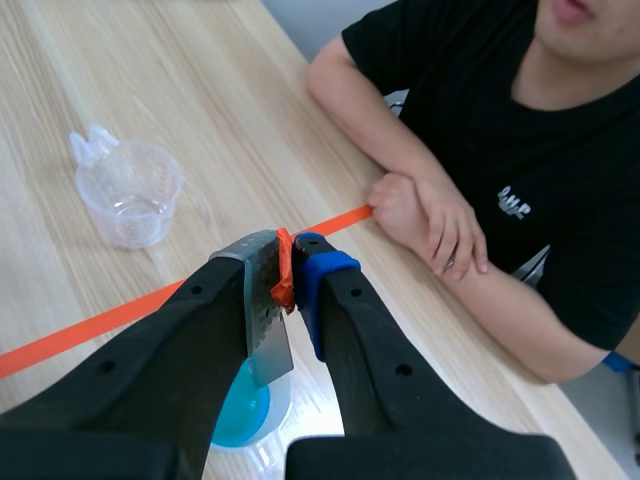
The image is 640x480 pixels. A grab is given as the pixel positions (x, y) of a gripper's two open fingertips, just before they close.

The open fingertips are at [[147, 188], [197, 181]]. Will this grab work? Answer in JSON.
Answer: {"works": true}

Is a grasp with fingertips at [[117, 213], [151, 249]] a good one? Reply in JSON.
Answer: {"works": false, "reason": "slips"}

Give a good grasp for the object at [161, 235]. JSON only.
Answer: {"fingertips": [[113, 246], [115, 210]]}

